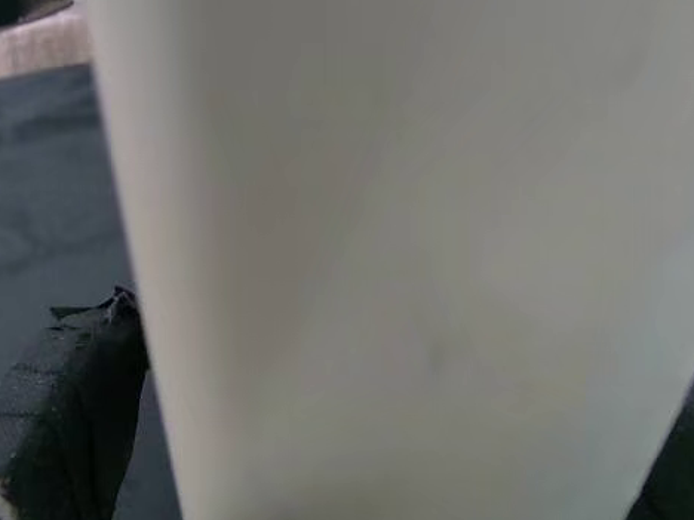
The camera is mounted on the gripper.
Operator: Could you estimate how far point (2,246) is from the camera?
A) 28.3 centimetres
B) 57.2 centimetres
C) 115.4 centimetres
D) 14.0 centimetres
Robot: A)
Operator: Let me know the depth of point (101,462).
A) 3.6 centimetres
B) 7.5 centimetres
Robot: B)
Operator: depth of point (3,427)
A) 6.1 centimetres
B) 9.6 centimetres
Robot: A)
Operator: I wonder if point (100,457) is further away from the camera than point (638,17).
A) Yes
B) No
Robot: A)
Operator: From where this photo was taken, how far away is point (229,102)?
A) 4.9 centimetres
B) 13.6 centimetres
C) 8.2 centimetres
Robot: A)
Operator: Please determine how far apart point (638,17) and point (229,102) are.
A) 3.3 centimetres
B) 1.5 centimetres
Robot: A)
